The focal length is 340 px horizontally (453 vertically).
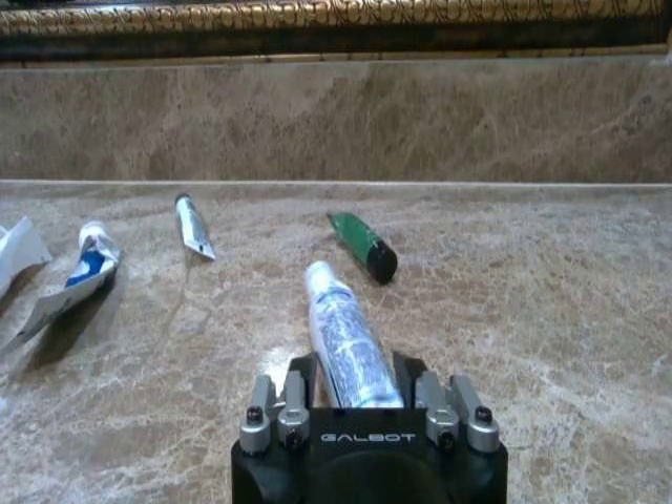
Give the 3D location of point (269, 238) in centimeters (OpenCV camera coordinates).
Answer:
(-7.8, -1.7, 38.2)

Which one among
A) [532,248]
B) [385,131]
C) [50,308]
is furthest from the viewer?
[385,131]

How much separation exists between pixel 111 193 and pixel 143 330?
0.290m

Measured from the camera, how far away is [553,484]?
177mm

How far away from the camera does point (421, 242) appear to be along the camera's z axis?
366mm

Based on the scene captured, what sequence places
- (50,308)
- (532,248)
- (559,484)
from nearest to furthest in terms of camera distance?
(559,484), (50,308), (532,248)

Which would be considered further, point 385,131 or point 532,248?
point 385,131

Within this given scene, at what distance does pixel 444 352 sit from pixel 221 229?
0.903 ft

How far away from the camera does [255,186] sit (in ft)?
1.599

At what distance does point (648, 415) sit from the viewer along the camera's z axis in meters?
0.203

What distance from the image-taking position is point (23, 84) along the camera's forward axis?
1.575ft

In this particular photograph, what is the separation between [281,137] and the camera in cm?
47.5

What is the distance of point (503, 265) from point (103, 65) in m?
0.541

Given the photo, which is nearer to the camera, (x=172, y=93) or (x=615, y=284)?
(x=615, y=284)

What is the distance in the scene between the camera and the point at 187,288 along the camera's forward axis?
1.048 feet

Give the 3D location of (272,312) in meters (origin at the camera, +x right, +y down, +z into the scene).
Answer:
(-0.056, 0.034, 0.291)

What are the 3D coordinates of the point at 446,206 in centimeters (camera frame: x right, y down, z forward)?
(13.6, -5.0, 42.7)

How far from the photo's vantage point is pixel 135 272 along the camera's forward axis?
13.35 inches

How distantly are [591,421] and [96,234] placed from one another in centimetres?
42.0

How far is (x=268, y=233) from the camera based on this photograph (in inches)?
15.36

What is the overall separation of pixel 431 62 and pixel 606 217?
0.800 ft

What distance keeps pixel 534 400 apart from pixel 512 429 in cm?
2.7

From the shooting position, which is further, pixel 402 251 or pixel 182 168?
pixel 182 168
